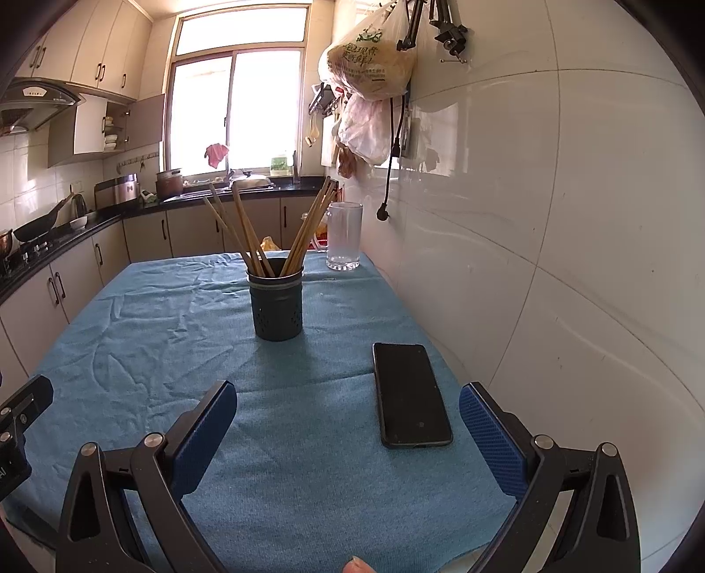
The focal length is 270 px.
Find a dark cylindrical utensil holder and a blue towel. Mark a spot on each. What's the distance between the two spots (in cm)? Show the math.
Dark cylindrical utensil holder: pixel (277, 313), depth ≈ 36.2 cm
Blue towel: pixel (302, 488), depth ≈ 19.6 cm
Offset in the image plane ≈ 16.0 cm
Depth offset = 36.2 − 19.6 = 16.6 cm
Straight-line distance = √(offset in the image plane² + depth offset²) = √(16.0² + 16.6²) = 23.1 cm
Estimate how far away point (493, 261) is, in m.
0.402
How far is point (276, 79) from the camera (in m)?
1.533
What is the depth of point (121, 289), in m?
0.481
